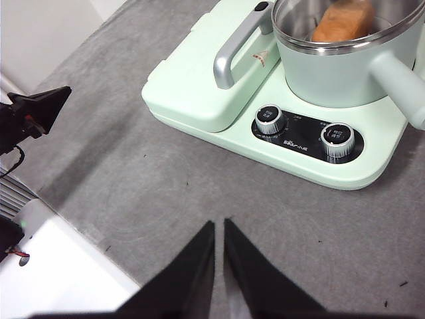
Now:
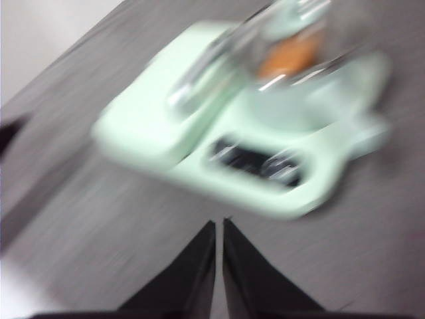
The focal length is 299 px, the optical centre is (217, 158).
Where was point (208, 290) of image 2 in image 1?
on the gripper
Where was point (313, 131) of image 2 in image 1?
[368, 102]
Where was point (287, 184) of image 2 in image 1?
[337, 159]
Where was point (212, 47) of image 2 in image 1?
[260, 9]
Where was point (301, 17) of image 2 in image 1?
out of view
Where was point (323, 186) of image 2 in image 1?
[377, 163]
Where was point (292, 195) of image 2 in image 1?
[342, 171]
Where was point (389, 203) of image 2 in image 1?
out of view
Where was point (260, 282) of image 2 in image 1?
on the gripper
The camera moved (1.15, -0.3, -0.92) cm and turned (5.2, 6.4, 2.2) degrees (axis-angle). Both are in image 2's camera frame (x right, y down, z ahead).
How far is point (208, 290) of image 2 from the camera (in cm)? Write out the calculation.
Match in image 1: it moves with the camera, so can't triangulate
Estimated depth: about 9.9 cm
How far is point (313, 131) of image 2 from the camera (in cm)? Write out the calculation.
Match in image 1: (368, 102)
Lens distortion: small
Corrected for the turn = (368, 102) rotated by (-5.2, -6.4, -2.2) degrees = (325, 127)
Parallax in x = 325 - 313 = 12 px
Pixels from centre = 325 - 217 = 108 px
Depth = (focal length * move right - pixels from centre * move ahead) / parallax = (299 * 1.15 - 108 * (-0.92)) / 12 = (343.85 - (-99.36)) / 12 = 443.21 / 12 = 36.9 cm
